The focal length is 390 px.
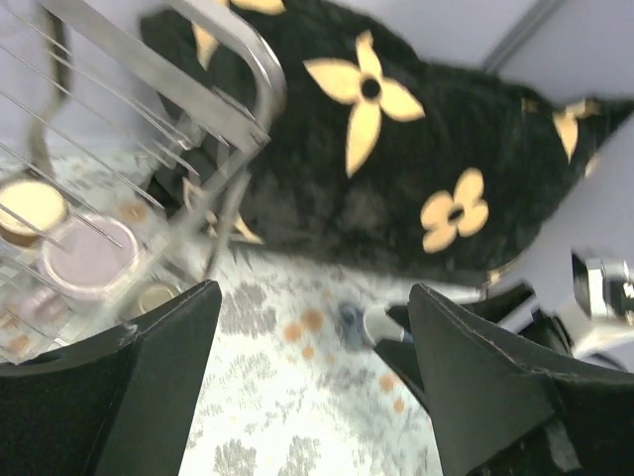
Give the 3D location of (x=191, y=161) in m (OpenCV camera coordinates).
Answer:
(-0.176, -0.113, 0.529)

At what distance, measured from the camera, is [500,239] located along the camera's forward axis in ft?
1.927

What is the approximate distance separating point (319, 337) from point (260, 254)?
0.168 metres

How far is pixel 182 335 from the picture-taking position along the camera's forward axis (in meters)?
0.112

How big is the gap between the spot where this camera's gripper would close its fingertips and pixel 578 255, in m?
0.229

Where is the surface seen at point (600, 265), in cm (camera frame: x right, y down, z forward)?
(18.9, 1.5, 25.6)

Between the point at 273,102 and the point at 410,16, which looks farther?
the point at 410,16

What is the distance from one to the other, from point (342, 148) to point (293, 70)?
0.103 m

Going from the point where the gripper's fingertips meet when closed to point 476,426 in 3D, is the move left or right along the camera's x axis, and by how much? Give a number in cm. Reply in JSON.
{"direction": "right", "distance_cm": 3.8}

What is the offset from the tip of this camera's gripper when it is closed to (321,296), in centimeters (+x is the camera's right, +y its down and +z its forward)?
(0.7, 7.0, 50.5)

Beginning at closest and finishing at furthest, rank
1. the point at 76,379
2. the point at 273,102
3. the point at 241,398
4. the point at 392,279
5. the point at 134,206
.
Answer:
the point at 76,379
the point at 273,102
the point at 241,398
the point at 134,206
the point at 392,279

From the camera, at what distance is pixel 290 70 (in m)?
0.439

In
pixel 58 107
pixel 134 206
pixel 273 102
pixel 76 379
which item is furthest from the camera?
pixel 134 206

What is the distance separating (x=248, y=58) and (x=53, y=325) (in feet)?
1.185

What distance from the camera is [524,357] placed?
0.254 feet

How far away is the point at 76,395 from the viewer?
65 mm

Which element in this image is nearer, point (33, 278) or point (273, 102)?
point (273, 102)

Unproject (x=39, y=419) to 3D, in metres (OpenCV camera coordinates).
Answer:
(-0.042, 0.027, 0.057)

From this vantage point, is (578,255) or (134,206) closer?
(578,255)

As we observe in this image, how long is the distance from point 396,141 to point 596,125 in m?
0.359

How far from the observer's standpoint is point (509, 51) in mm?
730

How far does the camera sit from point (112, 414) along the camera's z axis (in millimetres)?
76

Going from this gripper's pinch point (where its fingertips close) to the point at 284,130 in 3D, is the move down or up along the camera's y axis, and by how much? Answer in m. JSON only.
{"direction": "up", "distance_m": 0.149}

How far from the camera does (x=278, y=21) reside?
44.4cm

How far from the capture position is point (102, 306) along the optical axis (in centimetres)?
41.9

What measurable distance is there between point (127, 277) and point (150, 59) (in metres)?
0.237

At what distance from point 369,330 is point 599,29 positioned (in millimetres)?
603
